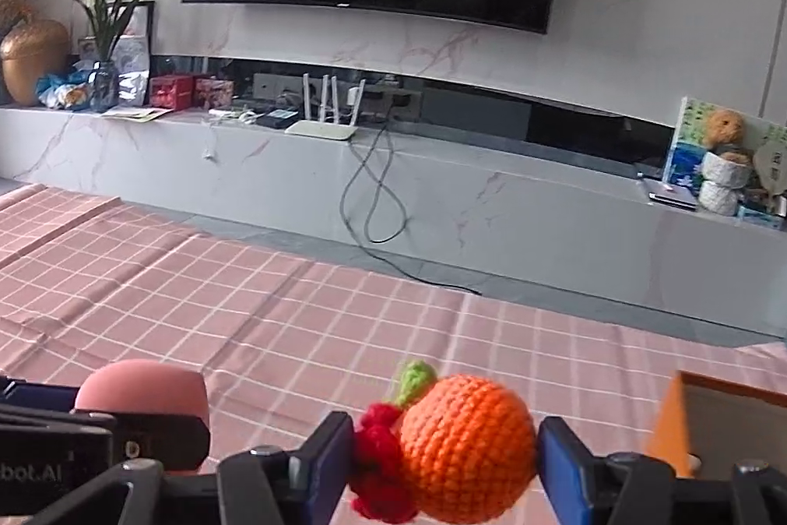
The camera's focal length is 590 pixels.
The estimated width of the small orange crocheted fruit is 3.3 cm.
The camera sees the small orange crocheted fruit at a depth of 13.6 cm.
